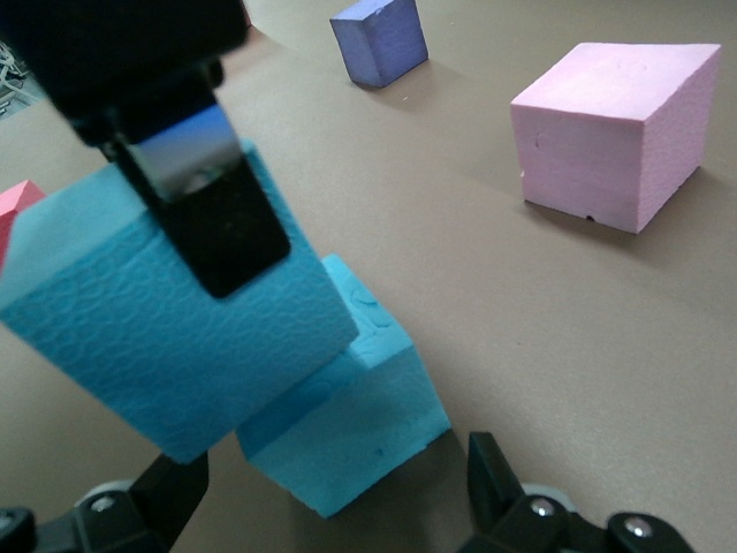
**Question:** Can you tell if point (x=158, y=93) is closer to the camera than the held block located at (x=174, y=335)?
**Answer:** Yes.

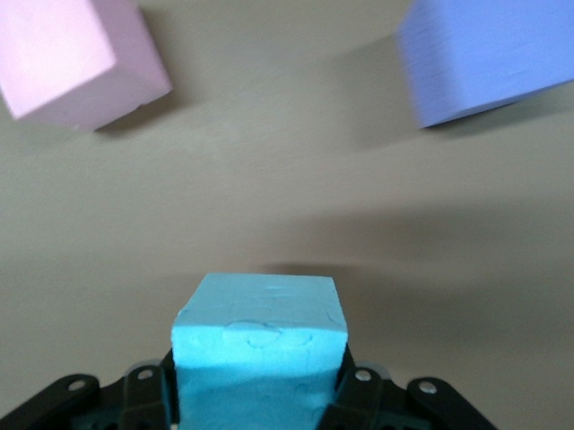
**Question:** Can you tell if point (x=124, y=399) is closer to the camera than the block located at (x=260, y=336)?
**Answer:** Yes.

